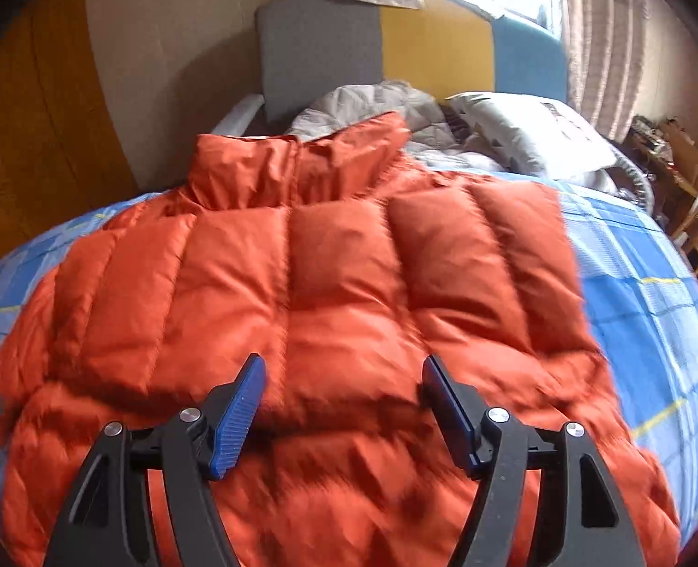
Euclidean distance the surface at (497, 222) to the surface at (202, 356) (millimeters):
191
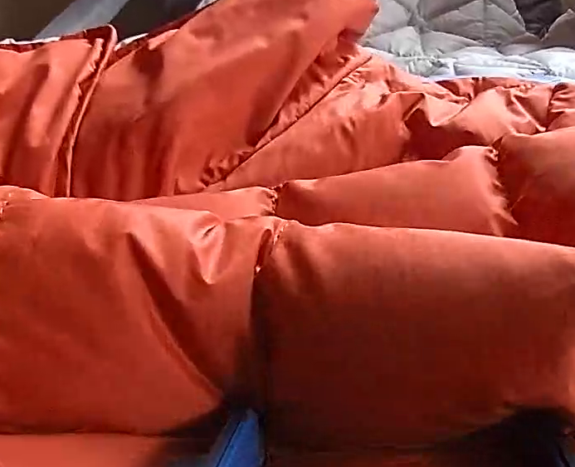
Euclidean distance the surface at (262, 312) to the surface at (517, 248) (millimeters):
52
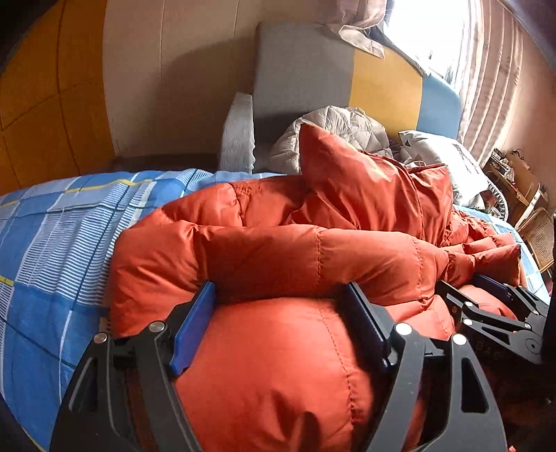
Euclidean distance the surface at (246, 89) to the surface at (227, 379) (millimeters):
1134
